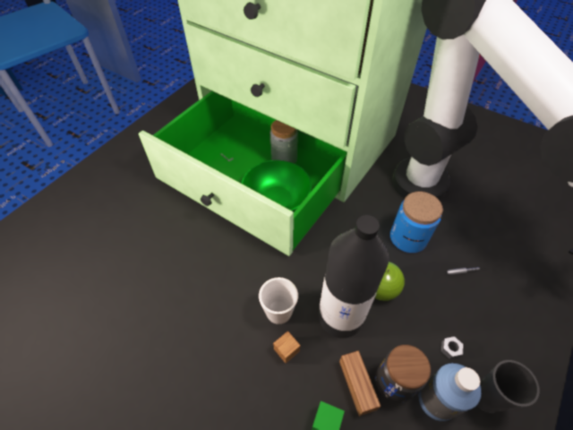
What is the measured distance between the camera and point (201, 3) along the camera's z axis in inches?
29.32

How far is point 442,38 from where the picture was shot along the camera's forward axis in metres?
0.655

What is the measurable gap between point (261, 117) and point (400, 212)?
1.514 feet

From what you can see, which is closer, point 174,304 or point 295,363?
point 295,363

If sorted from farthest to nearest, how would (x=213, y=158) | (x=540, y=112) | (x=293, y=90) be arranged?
1. (x=213, y=158)
2. (x=293, y=90)
3. (x=540, y=112)

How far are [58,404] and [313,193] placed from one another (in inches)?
23.18

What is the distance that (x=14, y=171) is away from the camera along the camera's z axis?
187.2 centimetres

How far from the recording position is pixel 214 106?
1.004 metres

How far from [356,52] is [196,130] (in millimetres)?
503

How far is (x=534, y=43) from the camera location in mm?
569

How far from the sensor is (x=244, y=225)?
846 millimetres

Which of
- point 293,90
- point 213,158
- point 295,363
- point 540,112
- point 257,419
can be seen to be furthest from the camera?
point 213,158

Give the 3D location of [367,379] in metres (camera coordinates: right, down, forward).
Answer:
(0.137, 0.278, 0.653)

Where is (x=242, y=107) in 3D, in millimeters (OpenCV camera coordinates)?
(-120, -293, 1047)

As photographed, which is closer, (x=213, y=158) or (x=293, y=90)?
(x=293, y=90)

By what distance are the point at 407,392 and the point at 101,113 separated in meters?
2.127

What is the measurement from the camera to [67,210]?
912 mm

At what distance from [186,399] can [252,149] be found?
23.90 inches

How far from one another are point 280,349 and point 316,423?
5.13 inches

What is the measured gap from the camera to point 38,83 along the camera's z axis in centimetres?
229.8

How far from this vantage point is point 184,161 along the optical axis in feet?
2.643

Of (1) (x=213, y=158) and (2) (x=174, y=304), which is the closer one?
(2) (x=174, y=304)

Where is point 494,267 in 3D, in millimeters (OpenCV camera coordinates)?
(444, 112, 823)
